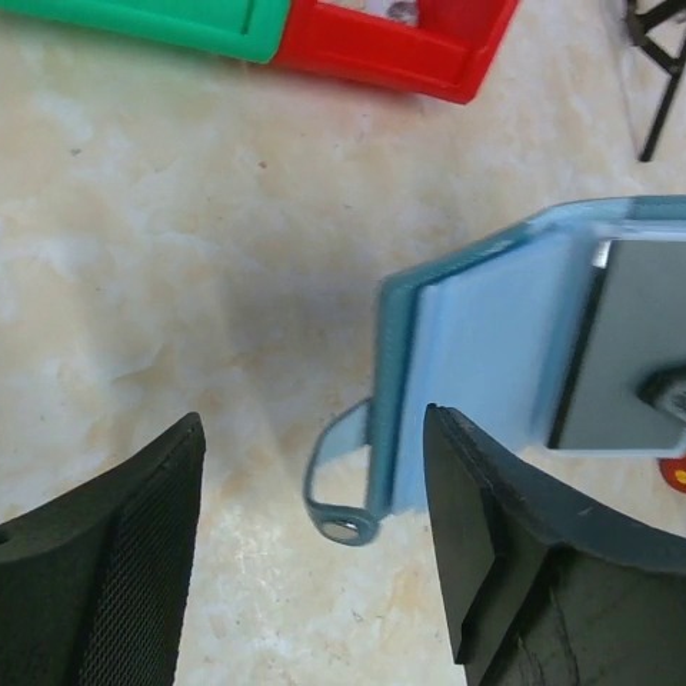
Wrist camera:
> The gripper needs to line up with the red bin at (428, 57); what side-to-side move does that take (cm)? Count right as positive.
+5.1
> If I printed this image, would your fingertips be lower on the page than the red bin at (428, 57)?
yes
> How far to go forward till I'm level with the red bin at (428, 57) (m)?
0.222
